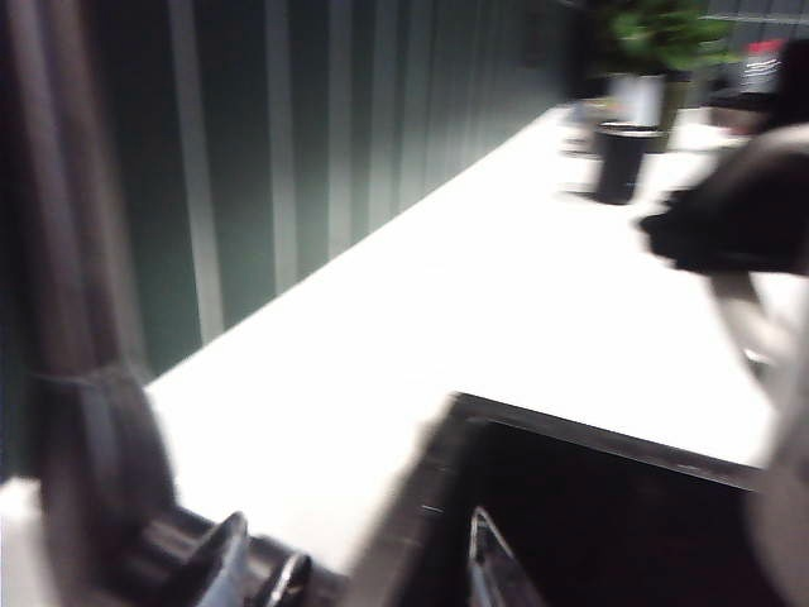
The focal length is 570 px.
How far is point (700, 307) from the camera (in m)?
0.562
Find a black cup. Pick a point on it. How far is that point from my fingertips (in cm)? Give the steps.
Where the fingertips would meet: pixel (359, 535), depth: about 9.5 cm
Black cup: pixel (622, 144), depth: about 83.6 cm
Ahead = object depth - fingertip depth = 83.6 - 9.5 = 74.1 cm
Right of the fingertips: about 31.0 cm
Down from the fingertips: about -27.0 cm
Straight-line distance = sqrt(ahead^2 + right^2 + down^2) = sqrt(74.1^2 + 31.0^2 + (-27.0)^2) = 84.7 cm
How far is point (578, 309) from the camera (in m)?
0.546
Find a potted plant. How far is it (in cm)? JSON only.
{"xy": [659, 38], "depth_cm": 136.4}
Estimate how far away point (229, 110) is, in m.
0.304
